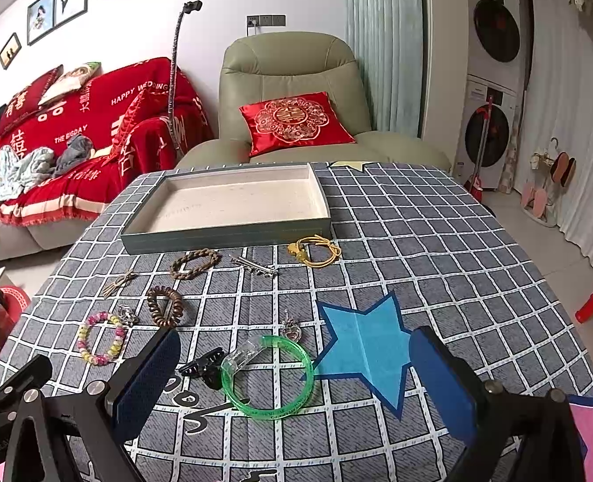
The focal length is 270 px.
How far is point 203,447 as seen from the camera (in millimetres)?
149

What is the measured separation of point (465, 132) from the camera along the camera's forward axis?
4.787ft

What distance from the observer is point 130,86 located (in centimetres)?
123.1

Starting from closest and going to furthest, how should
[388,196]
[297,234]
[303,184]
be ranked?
1. [297,234]
2. [388,196]
3. [303,184]

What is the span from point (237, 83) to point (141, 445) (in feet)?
4.70

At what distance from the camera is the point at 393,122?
121.5cm

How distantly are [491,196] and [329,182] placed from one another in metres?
1.99

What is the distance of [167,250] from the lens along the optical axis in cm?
34.0

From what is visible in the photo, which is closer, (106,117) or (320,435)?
(320,435)

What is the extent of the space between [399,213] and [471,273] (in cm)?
15.7

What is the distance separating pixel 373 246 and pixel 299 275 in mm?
110

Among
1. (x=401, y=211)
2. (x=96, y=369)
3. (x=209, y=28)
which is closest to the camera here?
(x=96, y=369)

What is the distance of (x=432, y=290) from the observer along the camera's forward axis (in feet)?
0.90

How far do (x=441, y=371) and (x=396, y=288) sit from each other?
0.22 metres

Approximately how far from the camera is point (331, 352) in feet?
0.73

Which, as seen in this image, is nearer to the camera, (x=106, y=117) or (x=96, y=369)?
(x=96, y=369)

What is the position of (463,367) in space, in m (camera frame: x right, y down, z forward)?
(0.055, 0.041, 0.070)

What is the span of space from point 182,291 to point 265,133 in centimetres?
86.9

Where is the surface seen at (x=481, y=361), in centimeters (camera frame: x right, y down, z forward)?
(17.7, 11.2, 19.6)

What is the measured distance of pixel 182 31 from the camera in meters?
1.30

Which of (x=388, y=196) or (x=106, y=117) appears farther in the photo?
(x=106, y=117)

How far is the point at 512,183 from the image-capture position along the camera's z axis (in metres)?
1.81

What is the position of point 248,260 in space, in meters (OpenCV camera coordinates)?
(-0.056, 0.023, 0.314)
